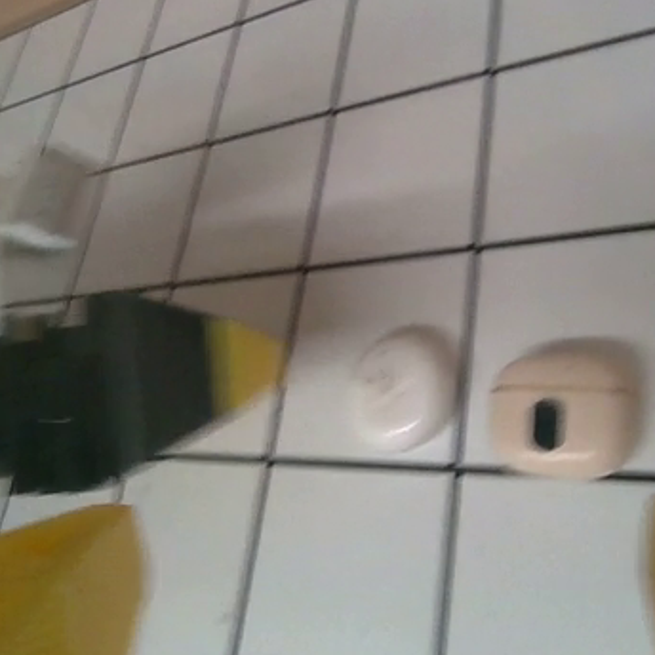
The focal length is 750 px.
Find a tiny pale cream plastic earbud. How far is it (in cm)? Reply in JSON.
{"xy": [562, 402], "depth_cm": 27.0}
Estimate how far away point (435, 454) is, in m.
0.316
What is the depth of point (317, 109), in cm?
44.7
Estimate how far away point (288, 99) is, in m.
0.466
